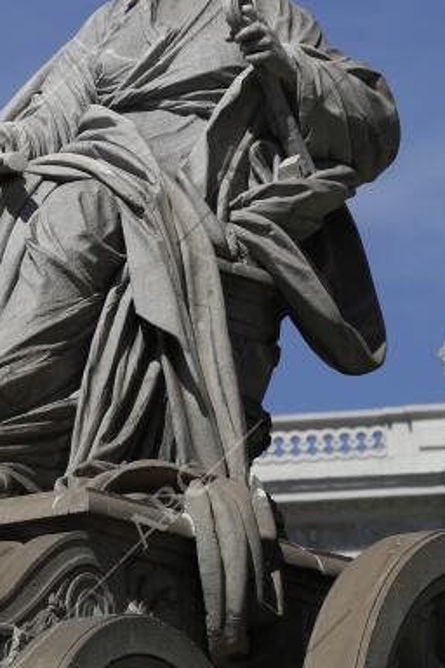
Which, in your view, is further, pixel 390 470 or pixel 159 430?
pixel 390 470

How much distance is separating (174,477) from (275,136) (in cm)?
161

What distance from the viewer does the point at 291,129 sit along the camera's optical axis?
529 inches

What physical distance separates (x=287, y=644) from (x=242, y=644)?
18.6 inches

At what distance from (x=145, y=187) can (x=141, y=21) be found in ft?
3.69

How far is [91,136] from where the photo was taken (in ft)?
43.5

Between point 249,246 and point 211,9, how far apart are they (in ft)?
3.50

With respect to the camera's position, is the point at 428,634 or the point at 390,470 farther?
the point at 390,470

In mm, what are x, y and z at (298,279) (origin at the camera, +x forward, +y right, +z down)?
(13278, 281, -203)

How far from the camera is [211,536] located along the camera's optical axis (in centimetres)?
1227

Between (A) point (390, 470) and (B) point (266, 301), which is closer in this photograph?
(B) point (266, 301)

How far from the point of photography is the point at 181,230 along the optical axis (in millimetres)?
12881

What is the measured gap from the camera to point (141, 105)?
13.6 metres

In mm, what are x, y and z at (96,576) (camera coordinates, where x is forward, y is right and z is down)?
(11831, -417, 803)

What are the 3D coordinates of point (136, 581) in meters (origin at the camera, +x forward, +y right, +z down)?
(12.08, -0.29, 0.84)

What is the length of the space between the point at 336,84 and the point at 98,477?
199cm

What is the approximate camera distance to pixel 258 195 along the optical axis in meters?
13.3

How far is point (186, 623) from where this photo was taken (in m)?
12.3

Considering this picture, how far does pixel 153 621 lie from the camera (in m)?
11.6

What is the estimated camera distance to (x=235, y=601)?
12213mm

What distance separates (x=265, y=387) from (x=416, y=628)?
1.29 m
